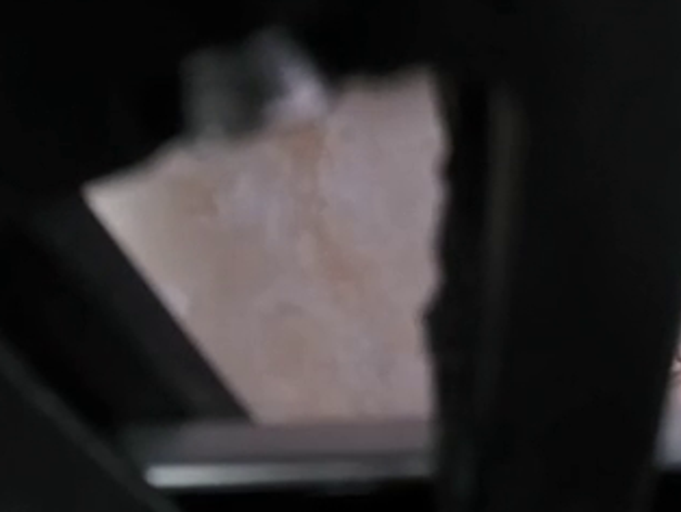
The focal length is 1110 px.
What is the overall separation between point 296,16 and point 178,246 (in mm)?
185

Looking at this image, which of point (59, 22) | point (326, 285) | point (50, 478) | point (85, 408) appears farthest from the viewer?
point (326, 285)

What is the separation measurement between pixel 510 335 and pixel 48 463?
2.8 cm

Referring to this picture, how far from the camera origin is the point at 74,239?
0.09 m

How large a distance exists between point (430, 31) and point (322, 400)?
0.18m

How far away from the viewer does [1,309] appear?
0.261 feet

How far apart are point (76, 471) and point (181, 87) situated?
0.03 meters

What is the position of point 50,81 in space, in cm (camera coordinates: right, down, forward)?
(-1.1, -0.7, 4.1)

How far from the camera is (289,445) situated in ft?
0.27

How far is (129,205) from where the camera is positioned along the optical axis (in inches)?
8.64

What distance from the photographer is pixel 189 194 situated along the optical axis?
225 millimetres

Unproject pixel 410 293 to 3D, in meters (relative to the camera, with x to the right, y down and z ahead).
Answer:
(0.015, 0.008, 0.234)

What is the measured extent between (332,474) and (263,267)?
0.15 m

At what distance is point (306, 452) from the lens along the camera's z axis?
3.22 inches

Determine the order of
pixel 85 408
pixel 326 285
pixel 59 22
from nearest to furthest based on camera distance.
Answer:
pixel 59 22
pixel 85 408
pixel 326 285

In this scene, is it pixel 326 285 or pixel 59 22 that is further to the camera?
pixel 326 285

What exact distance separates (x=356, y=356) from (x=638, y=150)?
184mm

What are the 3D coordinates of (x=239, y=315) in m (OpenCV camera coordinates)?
(-0.020, 0.012, 0.220)

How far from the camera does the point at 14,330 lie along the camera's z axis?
8.0cm

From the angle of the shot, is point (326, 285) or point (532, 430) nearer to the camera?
point (532, 430)

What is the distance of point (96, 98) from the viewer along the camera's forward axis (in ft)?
0.14

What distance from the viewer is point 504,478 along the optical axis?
0.06m
